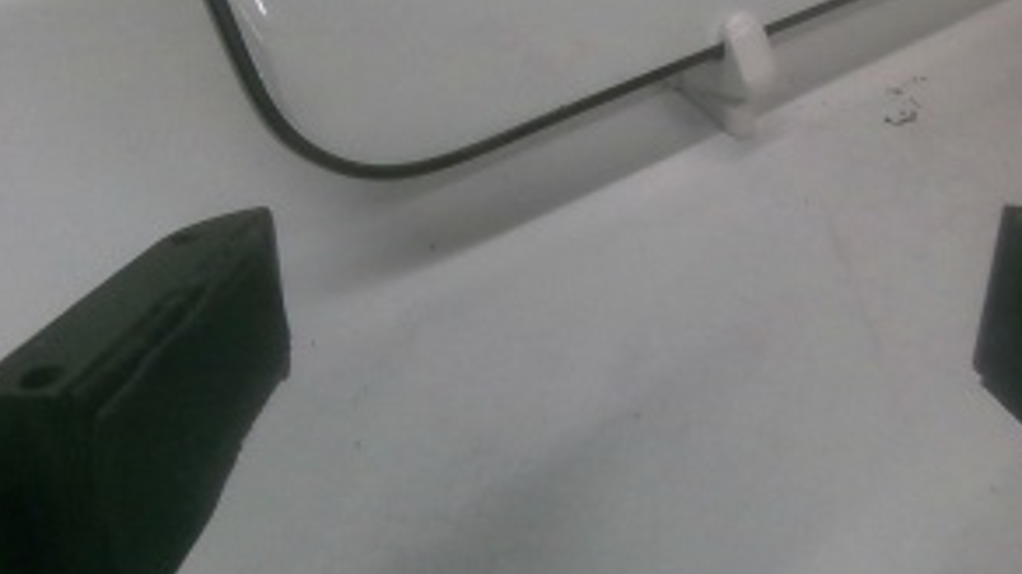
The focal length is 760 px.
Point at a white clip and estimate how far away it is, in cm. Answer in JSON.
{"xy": [722, 85], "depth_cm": 21.5}
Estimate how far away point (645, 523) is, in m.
0.15
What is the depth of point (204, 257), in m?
0.08
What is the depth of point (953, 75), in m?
0.25
